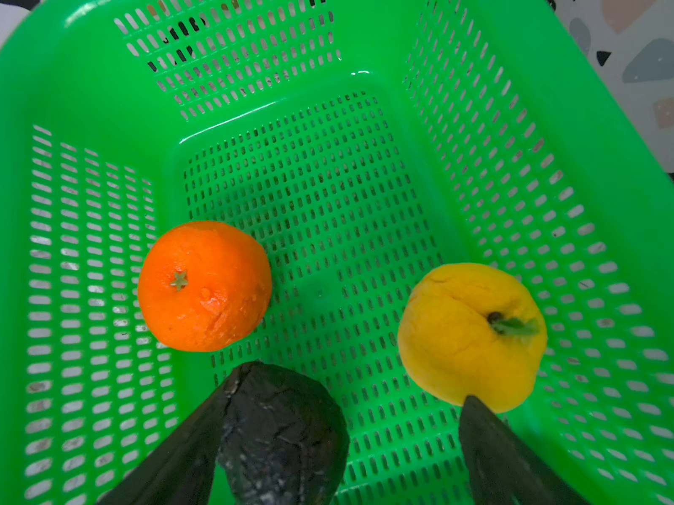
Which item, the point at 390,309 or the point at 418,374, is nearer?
the point at 418,374

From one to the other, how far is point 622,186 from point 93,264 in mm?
243

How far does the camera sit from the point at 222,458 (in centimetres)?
12.8

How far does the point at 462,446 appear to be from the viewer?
94 millimetres

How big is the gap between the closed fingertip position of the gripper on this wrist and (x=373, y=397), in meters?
0.09

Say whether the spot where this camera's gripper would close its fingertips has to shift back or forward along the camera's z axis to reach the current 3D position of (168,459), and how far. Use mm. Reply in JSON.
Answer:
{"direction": "back", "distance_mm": 27}

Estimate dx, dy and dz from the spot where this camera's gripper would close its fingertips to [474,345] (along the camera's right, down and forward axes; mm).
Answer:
(51, -17, 12)

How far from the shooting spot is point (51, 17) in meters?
0.16

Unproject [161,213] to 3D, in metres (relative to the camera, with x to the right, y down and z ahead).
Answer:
(-0.133, -0.028, 0.216)

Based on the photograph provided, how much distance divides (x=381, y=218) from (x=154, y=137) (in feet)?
0.60

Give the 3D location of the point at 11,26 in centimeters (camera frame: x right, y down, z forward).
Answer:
(-26.7, -17.3, 23.4)

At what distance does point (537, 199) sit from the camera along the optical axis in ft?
0.41

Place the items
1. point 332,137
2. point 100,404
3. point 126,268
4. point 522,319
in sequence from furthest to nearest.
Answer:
point 332,137 → point 126,268 → point 100,404 → point 522,319

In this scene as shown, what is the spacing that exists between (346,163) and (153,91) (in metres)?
0.15

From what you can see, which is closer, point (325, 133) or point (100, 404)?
point (100, 404)

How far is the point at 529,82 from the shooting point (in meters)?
0.11

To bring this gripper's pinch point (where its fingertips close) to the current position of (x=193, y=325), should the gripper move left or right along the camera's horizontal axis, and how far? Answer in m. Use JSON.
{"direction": "left", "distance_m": 0.078}

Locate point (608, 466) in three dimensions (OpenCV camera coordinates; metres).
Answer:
(0.120, 0.088, 0.123)

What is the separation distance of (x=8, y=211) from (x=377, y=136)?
0.21 metres

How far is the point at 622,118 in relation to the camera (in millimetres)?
93

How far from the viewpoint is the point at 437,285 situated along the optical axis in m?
0.12

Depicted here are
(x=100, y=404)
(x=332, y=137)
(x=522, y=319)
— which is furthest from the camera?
(x=332, y=137)

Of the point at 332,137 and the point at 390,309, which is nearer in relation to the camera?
the point at 390,309

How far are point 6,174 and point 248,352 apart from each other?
0.495 ft

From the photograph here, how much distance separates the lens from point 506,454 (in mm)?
70

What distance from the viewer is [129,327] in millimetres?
167

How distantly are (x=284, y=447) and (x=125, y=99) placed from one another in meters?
0.23
